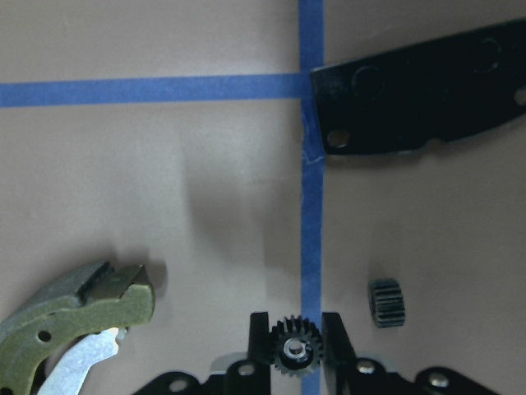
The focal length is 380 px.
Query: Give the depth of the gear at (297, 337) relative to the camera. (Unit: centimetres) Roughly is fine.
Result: Around 14 cm
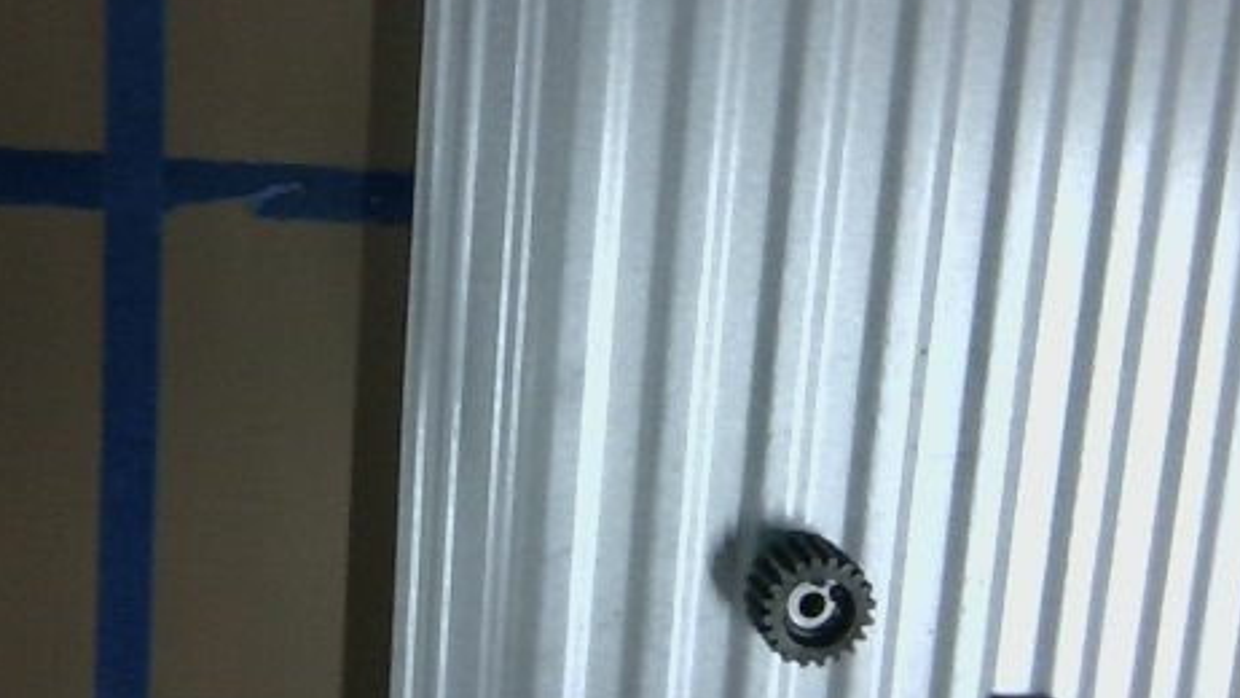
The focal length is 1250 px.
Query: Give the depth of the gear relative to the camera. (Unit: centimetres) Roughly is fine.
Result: Around 23 cm
